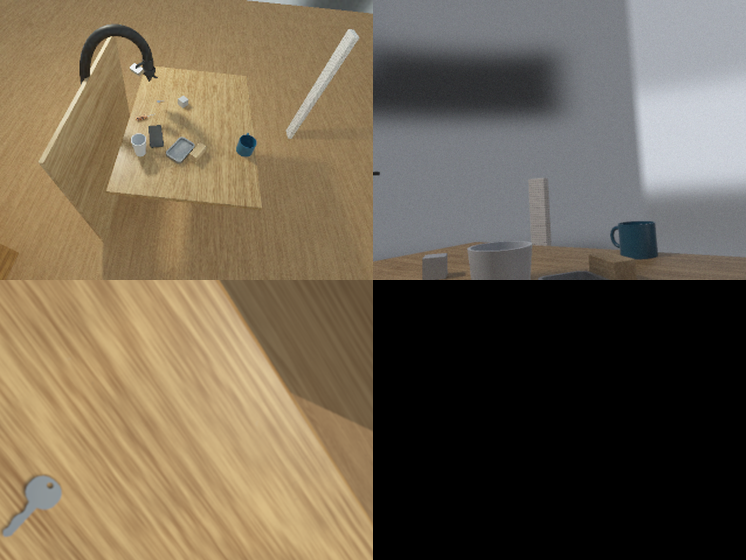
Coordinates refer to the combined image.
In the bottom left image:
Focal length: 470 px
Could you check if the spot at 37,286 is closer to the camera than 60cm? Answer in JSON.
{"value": true}
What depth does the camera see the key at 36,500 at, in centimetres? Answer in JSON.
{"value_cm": 26.4}
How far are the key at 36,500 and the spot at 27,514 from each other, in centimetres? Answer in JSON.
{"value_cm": 1.1}
